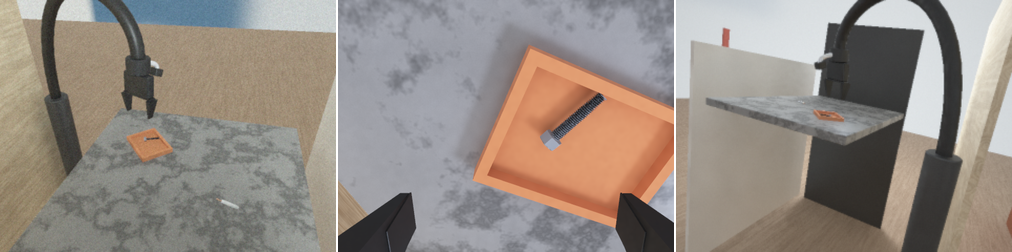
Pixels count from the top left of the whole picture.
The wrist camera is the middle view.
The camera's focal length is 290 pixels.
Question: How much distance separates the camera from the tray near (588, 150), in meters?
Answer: That's 0.202 meters.

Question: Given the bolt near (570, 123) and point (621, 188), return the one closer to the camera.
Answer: The bolt near (570, 123) is nearer.

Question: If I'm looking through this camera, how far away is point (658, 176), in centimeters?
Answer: That's 19.8 centimeters.

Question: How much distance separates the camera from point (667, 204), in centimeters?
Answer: Around 22.6 centimeters.

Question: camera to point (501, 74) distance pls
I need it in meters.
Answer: Approximately 0.183 meters.

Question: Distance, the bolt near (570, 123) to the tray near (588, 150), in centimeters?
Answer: Straight line: 3.2 centimeters.

